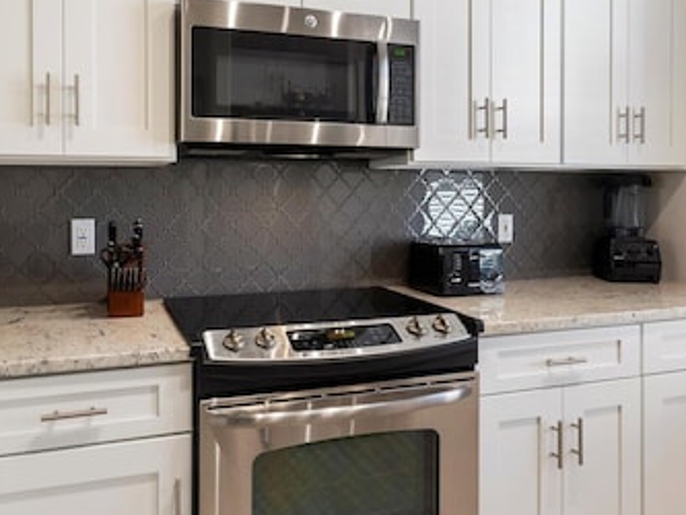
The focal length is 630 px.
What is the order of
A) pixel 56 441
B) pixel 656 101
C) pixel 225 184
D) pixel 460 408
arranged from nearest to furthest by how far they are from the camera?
pixel 56 441 → pixel 460 408 → pixel 225 184 → pixel 656 101

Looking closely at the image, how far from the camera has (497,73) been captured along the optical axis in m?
2.28

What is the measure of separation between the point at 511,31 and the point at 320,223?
3.19ft

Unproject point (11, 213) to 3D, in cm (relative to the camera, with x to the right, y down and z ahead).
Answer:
(-107, -14, 195)

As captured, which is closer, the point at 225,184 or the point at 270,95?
the point at 270,95

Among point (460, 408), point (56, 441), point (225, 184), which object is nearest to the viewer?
point (56, 441)

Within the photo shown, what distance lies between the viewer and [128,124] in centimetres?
177

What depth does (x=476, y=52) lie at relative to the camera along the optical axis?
223 cm

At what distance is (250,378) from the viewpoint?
1571mm

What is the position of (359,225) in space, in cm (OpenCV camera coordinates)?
(6, -13, 244)

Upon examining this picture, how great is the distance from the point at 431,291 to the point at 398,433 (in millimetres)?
679

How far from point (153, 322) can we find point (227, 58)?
2.60 ft

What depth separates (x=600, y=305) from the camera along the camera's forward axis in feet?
7.19

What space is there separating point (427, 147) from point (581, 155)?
0.69 meters

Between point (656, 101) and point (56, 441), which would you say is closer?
point (56, 441)

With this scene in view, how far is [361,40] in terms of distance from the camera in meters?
1.96

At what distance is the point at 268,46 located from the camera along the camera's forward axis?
1.85 meters

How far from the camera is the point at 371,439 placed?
5.74ft

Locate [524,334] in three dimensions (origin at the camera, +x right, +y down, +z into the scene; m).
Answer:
(0.53, 0.23, 1.96)

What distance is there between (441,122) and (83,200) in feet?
4.07

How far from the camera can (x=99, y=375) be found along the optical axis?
1.46 m

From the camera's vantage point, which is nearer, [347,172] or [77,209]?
[77,209]

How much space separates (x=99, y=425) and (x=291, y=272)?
101 cm
